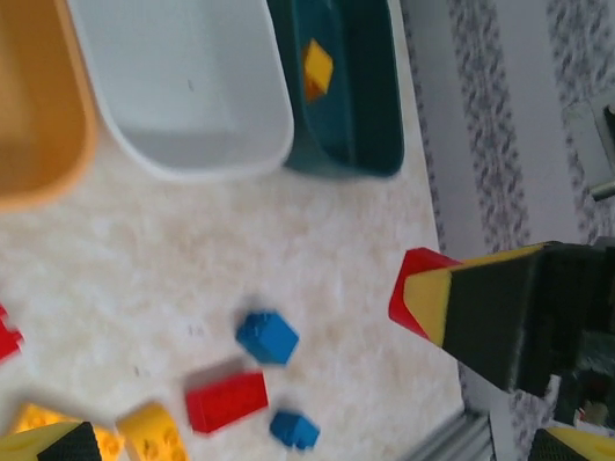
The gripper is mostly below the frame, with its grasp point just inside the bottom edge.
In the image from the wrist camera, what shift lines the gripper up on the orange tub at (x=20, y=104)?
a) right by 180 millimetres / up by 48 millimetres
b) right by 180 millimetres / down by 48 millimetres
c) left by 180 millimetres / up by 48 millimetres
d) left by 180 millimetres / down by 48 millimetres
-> c
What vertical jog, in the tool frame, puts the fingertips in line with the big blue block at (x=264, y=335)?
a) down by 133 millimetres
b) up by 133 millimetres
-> a
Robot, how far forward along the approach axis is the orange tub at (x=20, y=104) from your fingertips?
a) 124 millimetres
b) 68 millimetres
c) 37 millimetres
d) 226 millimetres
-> d
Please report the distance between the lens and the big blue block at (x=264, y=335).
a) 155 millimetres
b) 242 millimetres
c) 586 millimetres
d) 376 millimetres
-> d
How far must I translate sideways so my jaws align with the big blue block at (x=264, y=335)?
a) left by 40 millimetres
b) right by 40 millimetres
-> a
